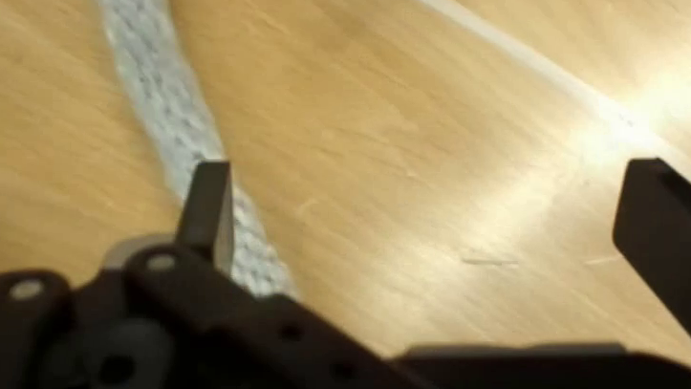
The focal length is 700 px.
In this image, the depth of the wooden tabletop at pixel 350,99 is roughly 0.20 metres.
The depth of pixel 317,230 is 0.22 metres.
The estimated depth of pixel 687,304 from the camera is 0.14 metres.
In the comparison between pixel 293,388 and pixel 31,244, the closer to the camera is pixel 293,388.
